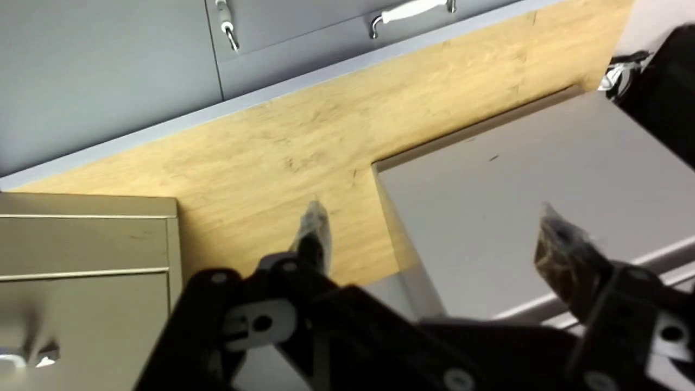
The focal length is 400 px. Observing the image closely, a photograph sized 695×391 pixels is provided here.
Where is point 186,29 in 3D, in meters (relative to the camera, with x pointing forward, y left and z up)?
(0.458, 0.188, 0.193)

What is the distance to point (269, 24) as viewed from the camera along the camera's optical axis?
19.34 inches

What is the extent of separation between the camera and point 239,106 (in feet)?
1.569

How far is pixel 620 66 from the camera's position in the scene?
63.4cm

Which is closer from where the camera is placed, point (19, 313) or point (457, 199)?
point (19, 313)

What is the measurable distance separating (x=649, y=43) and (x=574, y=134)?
0.726 ft

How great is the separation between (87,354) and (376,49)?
486 mm

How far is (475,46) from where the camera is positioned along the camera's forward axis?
1.699 feet

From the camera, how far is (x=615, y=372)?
70mm

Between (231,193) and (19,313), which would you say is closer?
(19,313)

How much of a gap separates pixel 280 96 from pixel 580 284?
1.349 ft

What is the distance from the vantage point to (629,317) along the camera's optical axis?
0.089m

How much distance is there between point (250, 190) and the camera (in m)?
0.562

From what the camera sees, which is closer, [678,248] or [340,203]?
[678,248]

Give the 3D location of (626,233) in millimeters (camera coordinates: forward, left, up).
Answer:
(478, -331, -44)

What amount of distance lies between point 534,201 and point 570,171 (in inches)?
2.84

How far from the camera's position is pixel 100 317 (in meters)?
0.439

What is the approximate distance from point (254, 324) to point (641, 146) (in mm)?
613

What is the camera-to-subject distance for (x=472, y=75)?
54.7cm

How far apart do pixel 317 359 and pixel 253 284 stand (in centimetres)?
2.9

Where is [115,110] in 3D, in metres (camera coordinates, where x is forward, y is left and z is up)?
(0.484, 0.284, 0.105)
